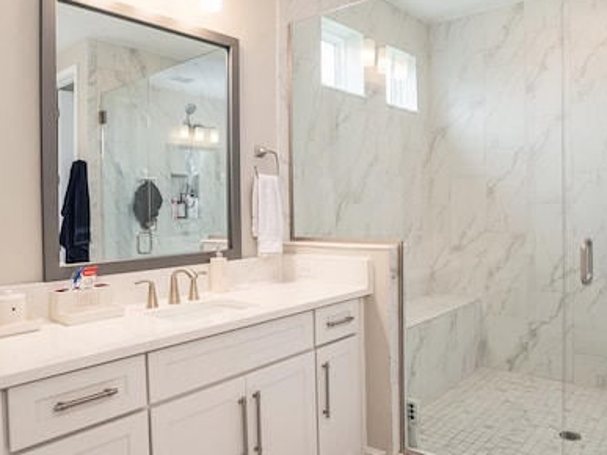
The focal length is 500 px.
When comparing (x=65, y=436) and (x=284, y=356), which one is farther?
(x=284, y=356)

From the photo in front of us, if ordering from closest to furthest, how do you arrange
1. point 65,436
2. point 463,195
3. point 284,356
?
point 65,436 < point 284,356 < point 463,195

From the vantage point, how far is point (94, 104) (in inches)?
76.1

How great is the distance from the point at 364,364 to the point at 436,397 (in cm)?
53

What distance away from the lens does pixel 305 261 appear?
255cm

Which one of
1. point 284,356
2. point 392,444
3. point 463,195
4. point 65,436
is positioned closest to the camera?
point 65,436

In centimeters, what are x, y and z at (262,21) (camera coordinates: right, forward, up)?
(-21, 256, 107)

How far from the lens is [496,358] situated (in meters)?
2.64

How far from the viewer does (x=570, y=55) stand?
2.43m

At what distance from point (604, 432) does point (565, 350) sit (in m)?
0.40

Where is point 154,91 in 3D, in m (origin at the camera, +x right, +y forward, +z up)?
(-0.63, 2.14, 0.58)

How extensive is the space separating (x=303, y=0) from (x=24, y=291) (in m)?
2.05

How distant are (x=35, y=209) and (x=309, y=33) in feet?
5.47

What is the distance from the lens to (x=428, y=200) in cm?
283

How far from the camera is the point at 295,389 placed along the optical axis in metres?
1.93

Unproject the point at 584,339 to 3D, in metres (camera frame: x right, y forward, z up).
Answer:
(1.48, 2.53, -0.59)

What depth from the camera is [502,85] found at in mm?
2571

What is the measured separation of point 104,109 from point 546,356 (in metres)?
2.38

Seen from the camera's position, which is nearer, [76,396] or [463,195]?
[76,396]

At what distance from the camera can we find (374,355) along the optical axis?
2318 mm

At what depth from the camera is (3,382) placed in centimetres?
117

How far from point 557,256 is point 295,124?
1.55 meters

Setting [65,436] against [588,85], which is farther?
[588,85]
